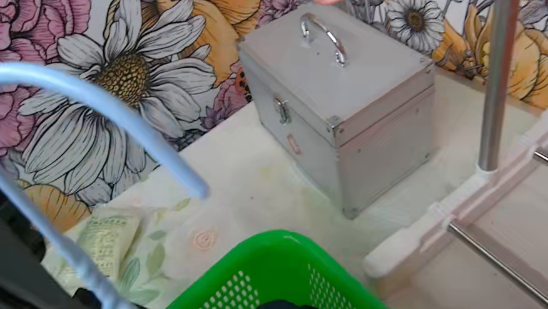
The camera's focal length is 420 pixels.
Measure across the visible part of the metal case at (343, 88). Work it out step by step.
Physical size ≈ 28.0 cm
Edges: (281, 18), (414, 168)
Size in pixels = √((414 - 281)² + (168 - 18)²) = 200 px
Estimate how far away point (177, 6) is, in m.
0.667
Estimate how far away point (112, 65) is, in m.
0.633
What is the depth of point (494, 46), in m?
0.410
